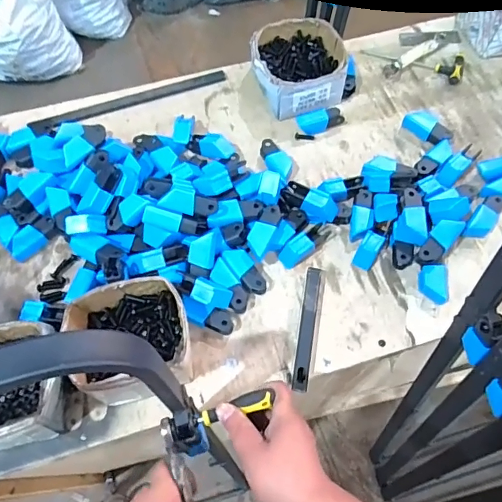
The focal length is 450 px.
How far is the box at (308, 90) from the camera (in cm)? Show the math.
Endpoints: (293, 18), (293, 117)
Physical size ≈ 19.0 cm
Size in pixels = 117 - 18 = 99 px
Depth = focal length · physical size / size in pixels = 450 · 19.0 / 99 = 86.4 cm
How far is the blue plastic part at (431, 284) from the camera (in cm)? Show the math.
Endpoints: (437, 264), (437, 305)
Physical size ≈ 6.0 cm
Size in pixels = 305 - 264 = 41 px
Depth = focal length · physical size / size in pixels = 450 · 6.0 / 41 = 65.9 cm
